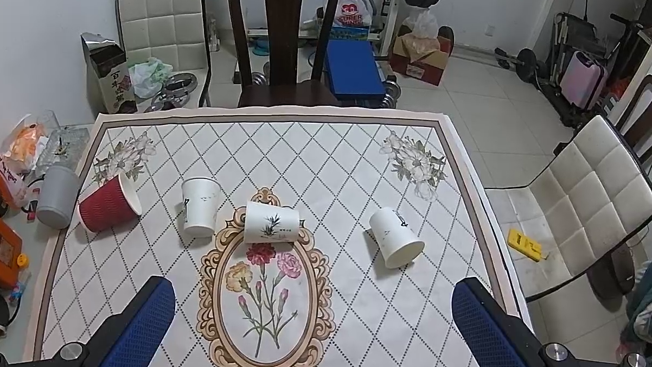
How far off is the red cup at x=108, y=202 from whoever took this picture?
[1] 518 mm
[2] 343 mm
1
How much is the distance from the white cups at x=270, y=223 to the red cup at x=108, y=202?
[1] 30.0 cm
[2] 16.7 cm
1
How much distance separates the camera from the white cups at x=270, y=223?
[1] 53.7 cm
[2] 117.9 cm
1
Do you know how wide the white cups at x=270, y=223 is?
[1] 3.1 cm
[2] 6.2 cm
2
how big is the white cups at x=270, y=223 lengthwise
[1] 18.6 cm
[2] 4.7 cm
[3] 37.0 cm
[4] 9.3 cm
4
